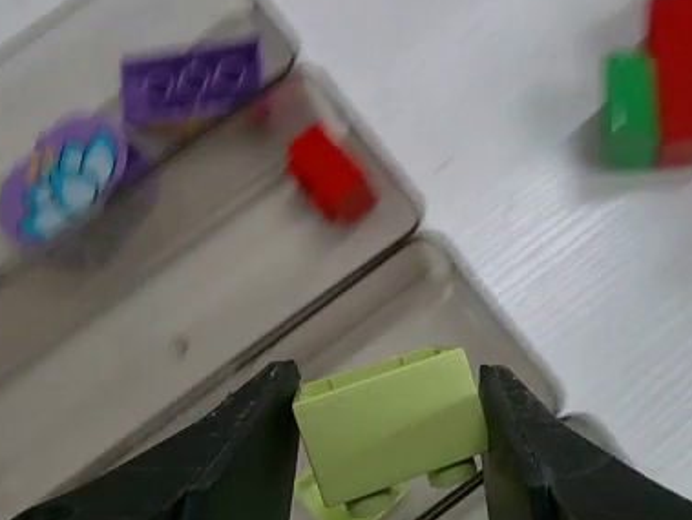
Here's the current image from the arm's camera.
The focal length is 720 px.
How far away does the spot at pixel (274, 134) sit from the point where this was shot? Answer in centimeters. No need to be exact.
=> It's about 32 cm away.
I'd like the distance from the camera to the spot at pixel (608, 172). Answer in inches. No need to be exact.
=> That's 12 in.
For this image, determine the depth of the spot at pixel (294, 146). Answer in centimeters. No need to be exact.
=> Somewhere near 29 cm.
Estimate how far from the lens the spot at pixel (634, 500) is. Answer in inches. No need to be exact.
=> Depth: 3 in.
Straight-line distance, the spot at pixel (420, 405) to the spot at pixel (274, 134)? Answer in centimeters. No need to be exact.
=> Roughly 22 cm in a straight line.
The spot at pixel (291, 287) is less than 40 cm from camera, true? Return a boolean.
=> true
